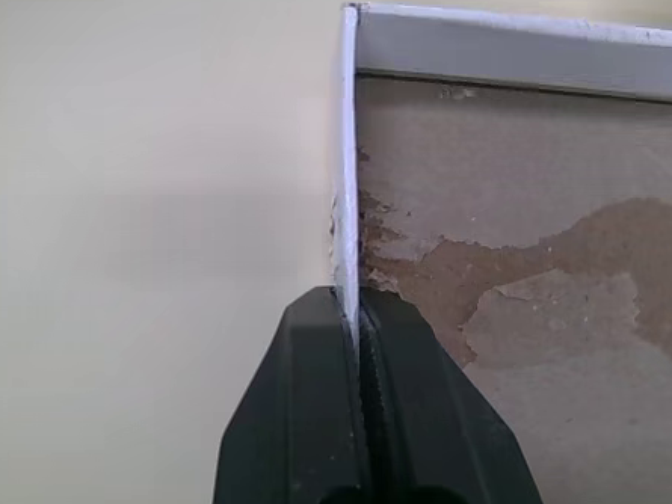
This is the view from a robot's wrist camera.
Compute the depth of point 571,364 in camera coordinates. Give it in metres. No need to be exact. 0.12 metres
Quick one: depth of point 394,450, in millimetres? 63 millimetres
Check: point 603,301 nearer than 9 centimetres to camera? No
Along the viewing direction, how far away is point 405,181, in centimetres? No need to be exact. 11 centimetres
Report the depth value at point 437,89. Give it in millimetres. 118 millimetres
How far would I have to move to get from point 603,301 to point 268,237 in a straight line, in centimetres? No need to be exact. 7 centimetres
